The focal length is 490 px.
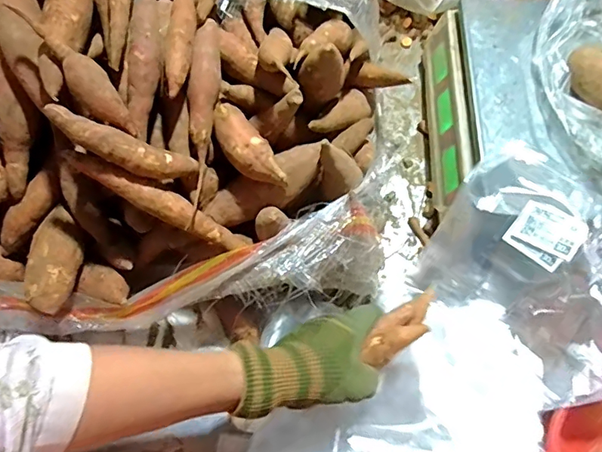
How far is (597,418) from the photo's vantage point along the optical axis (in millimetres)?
522

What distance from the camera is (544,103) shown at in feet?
1.962

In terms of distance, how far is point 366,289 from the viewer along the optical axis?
52.8cm

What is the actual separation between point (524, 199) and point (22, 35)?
0.527m

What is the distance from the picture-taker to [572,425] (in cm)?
50.6

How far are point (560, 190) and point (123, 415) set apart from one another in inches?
18.20

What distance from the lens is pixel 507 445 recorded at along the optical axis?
0.463 meters

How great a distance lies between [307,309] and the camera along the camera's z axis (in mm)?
531

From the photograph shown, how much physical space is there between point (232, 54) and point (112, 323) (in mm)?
301

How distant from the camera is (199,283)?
479 mm

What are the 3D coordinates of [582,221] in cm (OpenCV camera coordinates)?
(27.0, -0.5, 50.4)

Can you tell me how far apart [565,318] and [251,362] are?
0.322 m

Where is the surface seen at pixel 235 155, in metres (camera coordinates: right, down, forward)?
(-0.063, -0.067, 0.452)

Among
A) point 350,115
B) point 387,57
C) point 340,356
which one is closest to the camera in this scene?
point 340,356

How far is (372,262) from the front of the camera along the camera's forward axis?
1.713 feet

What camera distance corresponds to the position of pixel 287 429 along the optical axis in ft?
1.598

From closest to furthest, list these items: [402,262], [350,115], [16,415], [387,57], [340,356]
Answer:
[16,415] → [340,356] → [350,115] → [402,262] → [387,57]

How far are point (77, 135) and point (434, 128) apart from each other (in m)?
0.444

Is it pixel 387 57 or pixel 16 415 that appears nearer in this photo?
pixel 16 415

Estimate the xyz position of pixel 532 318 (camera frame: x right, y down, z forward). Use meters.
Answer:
(0.233, 0.094, 0.528)

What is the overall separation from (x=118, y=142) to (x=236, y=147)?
106mm

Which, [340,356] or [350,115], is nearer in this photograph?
[340,356]
